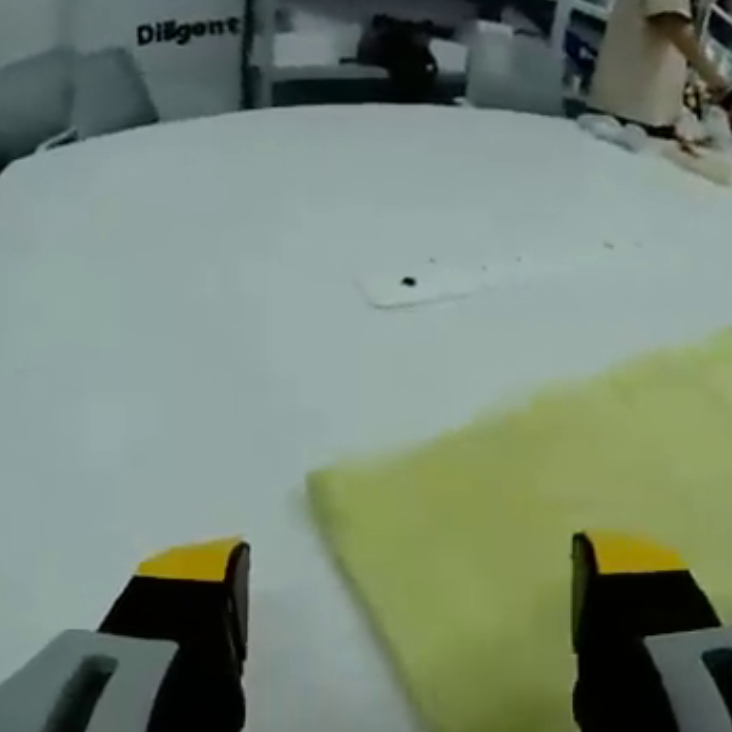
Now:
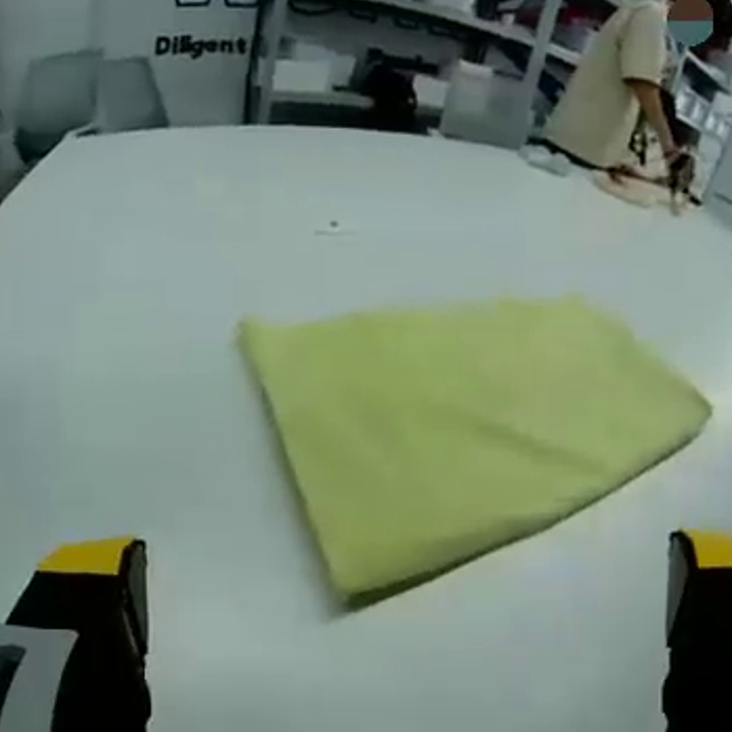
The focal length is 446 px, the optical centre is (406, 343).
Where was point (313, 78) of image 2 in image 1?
[317, 52]
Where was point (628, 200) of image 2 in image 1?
[708, 177]
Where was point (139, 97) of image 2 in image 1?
[121, 92]
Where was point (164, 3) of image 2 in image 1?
out of view
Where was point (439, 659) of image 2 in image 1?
out of view
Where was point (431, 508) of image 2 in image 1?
out of view
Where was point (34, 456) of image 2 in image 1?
out of view
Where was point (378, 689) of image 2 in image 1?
out of view
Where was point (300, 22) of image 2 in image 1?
out of view
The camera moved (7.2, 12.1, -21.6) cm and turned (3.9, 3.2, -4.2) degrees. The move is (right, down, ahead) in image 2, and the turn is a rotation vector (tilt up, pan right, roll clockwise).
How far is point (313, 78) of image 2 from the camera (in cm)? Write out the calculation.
Match in image 1: (317, 52)
Lens distortion: too large to triangulate
Depth by eye ~ 180.4 cm
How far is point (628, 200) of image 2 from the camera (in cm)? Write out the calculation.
Match in image 1: (708, 177)
Lens distortion: too large to triangulate
Depth by eye ~ 109.2 cm
